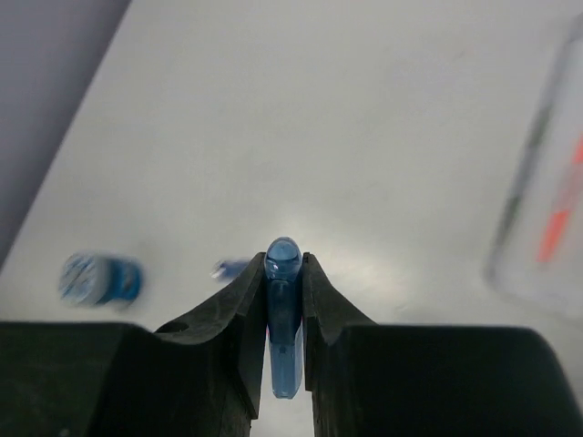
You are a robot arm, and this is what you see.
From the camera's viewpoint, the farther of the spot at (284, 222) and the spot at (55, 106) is the spot at (55, 106).
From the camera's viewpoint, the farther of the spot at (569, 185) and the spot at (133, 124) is the spot at (133, 124).
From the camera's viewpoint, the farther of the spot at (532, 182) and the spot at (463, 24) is the spot at (463, 24).
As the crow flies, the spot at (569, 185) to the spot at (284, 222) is 274 millimetres.
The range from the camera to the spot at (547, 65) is 345 millimetres.
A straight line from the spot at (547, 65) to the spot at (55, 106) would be 728 millimetres long.
